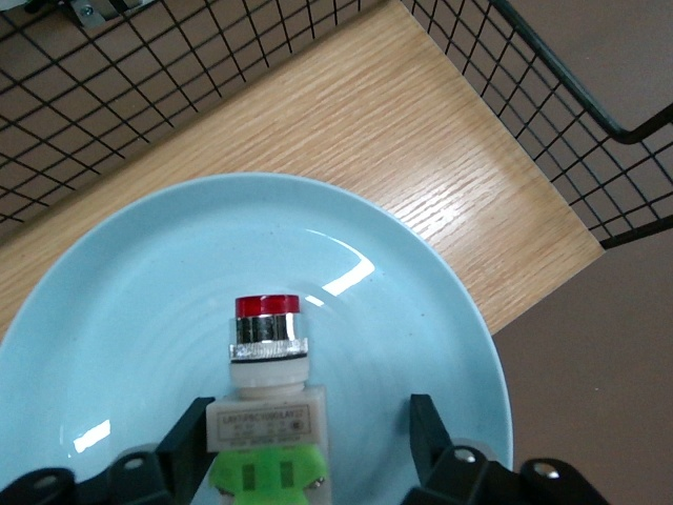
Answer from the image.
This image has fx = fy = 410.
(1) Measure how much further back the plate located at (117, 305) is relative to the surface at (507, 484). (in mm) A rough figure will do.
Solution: Roughly 58 millimetres.
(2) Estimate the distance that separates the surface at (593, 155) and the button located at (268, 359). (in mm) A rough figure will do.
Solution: Just about 342 millimetres.
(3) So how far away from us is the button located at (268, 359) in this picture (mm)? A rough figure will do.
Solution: About 140 millimetres.
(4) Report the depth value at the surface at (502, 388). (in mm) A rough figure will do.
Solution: The surface at (502, 388) sits about 145 millimetres away.
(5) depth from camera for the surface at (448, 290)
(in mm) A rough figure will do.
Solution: About 152 millimetres from the camera.
